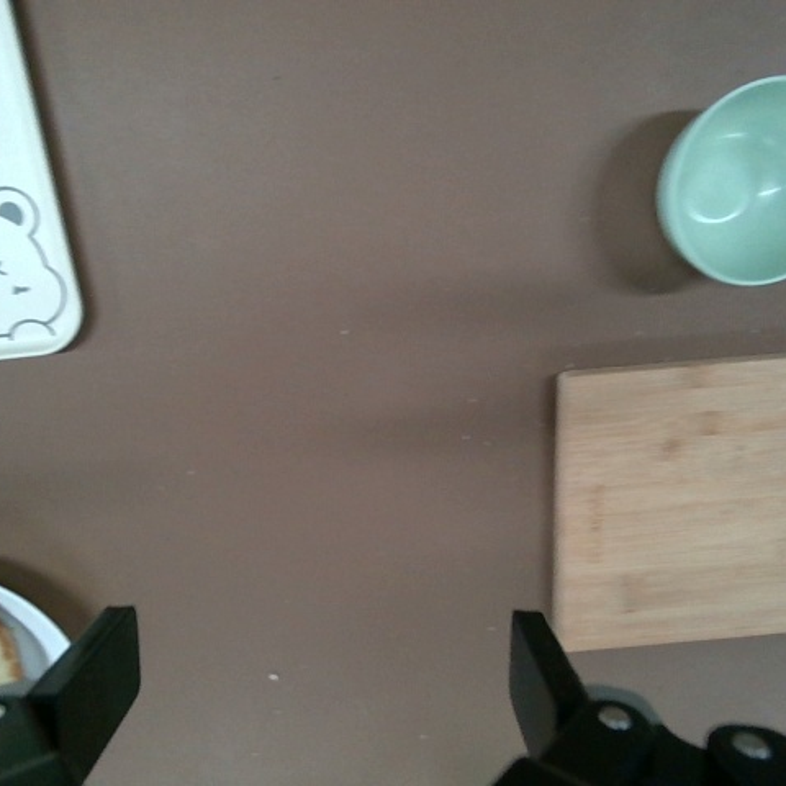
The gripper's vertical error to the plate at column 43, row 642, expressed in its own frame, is 16.9 centimeters down.
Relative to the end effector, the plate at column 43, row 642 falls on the left.
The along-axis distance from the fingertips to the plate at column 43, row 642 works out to 30.9 centimeters.
